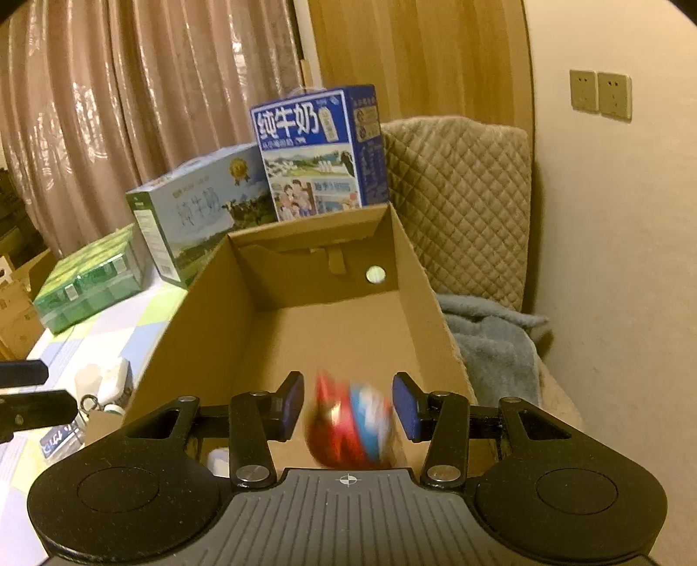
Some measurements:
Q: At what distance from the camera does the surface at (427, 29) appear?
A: I'd estimate 48.6 cm.
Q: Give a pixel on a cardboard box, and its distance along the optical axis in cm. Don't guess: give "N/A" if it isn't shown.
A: (209, 305), 32.4 cm
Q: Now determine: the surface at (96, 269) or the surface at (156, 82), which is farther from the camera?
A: The more distant is the surface at (156, 82).
